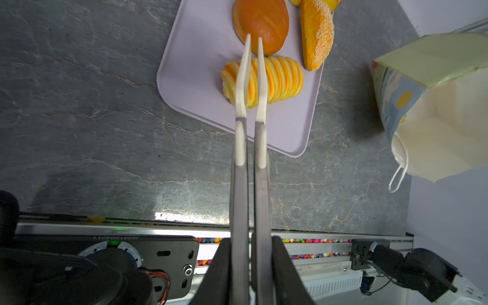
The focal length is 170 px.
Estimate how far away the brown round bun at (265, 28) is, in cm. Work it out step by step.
Actual size ~ 8.3 cm
Edge pixels: (234, 28), (288, 28)
Apparent size = 288 - 234 = 54 px
Depth = focal length * actual size / apparent size = 170 * 8.3 / 54 = 26.1 cm
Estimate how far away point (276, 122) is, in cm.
31.0
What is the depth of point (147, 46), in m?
0.213
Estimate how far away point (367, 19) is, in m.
0.468
